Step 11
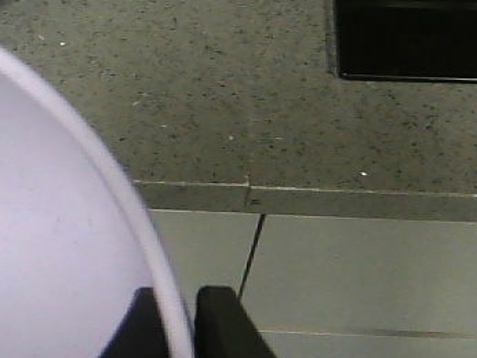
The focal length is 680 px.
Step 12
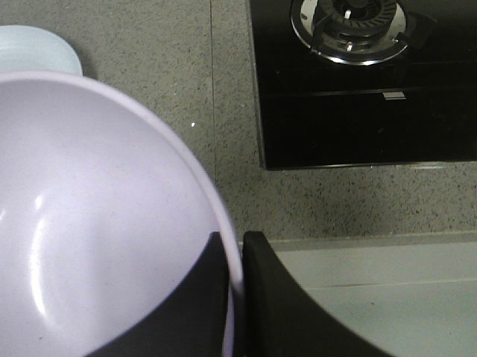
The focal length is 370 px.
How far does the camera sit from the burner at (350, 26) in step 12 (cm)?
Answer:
The burner at (350, 26) in step 12 sits about 50.2cm away.
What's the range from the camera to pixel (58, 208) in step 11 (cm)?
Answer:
It's about 14.0cm away.
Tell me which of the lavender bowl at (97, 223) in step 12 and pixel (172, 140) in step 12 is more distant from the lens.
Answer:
That would be the lavender bowl at (97, 223) in step 12.
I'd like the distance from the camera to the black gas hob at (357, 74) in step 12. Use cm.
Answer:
That's 50.2cm.
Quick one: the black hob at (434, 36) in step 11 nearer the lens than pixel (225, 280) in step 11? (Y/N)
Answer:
Y
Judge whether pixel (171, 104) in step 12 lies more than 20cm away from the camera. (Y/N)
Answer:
Y
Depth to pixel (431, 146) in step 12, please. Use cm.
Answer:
Pixel (431, 146) in step 12 sits about 44.9cm away.
